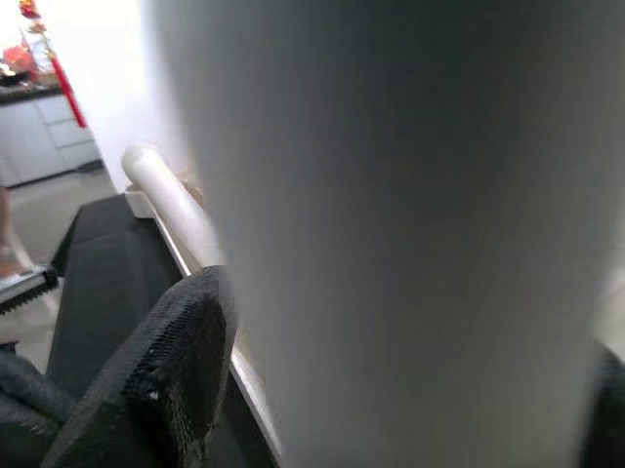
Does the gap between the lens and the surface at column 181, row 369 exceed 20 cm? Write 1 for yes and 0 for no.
0
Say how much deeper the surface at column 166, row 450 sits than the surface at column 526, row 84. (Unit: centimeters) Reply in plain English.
My estimate is 2.4 cm.
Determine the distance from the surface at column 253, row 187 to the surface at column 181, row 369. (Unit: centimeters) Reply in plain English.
3.3 cm or so.
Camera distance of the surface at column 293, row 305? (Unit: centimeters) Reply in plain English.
7.1 cm or so.
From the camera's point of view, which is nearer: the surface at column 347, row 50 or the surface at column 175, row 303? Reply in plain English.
Closer: the surface at column 347, row 50
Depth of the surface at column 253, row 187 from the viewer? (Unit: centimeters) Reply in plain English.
It's roughly 7.0 cm from the lens.
